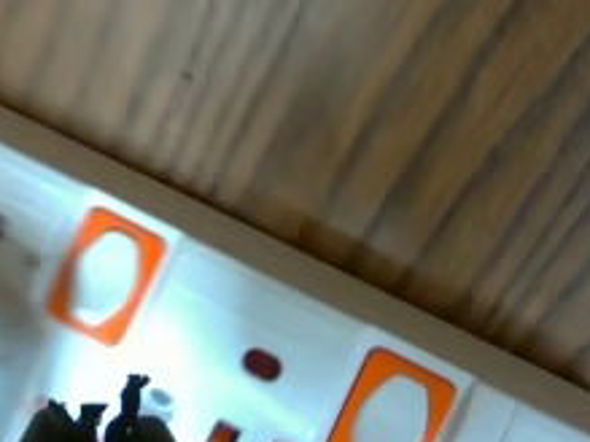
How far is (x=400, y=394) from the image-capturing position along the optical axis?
0.154 metres

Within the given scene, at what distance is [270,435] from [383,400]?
0.065 feet

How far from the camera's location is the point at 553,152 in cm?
16.0

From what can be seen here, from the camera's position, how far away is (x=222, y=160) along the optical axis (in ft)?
0.545

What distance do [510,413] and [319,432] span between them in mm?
31

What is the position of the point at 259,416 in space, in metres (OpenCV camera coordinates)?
(-0.007, 0.033, 0.154)

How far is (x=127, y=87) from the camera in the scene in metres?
0.163

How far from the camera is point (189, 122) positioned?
164 millimetres

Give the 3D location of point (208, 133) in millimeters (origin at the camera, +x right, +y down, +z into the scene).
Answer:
(-16, -16, 164)

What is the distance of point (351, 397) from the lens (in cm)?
15.3

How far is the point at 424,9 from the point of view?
0.153 metres

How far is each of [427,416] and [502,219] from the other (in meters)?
0.037

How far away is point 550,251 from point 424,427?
3.9 centimetres

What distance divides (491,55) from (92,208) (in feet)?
0.239

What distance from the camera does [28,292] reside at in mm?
148

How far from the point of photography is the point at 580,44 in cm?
15.3

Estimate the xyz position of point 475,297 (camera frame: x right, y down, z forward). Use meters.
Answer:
(0.031, 0.013, 0.170)
